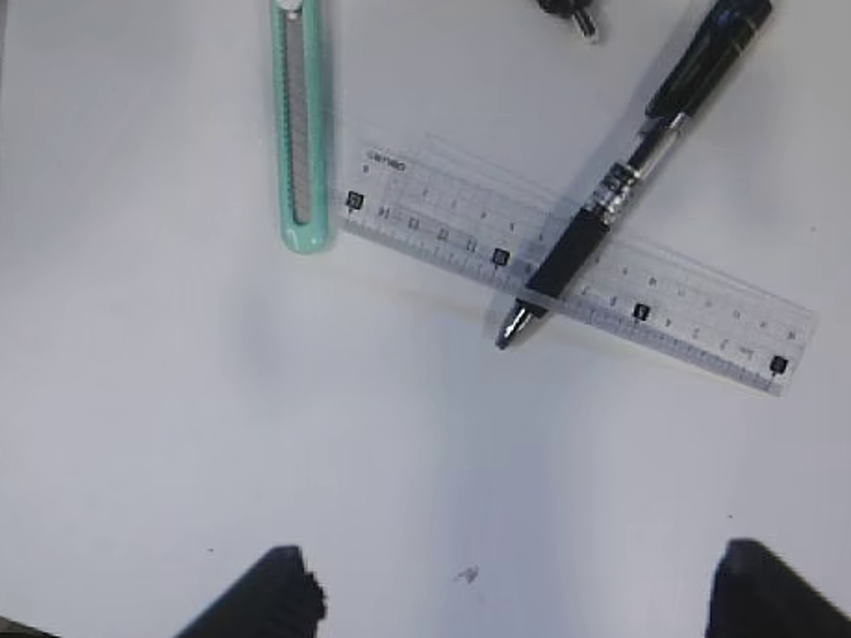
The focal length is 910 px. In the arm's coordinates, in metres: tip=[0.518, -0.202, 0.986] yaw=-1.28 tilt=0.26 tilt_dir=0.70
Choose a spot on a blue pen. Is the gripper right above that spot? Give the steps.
Blue pen: pixel (633, 164)
Where the gripper would land: (553, 349)
Offset right in the picture: about 0.026 m
Offset up in the picture: about 0.062 m
Picture right, in the arm's axes = (cos(yaw), sin(yaw)) = (cos(-1.28), sin(-1.28)) = (0.287, -0.958)
Picture up, in the arm's axes = (-sin(yaw), cos(yaw)) = (0.958, 0.287)
Move = offset right * picture right + offset up * picture up = 0.026 * (0.287, -0.958) + 0.062 * (0.958, 0.287) = (0.067, -0.007) m
New position = tip + move = (0.518, -0.202) + (0.067, -0.007) = (0.585, -0.209) m
Length of the move = sqrt(0.067^2 + (-0.007)^2) = 0.067 m
Lined up (within 0.02 m)? 0.067 >= 0.02, so no
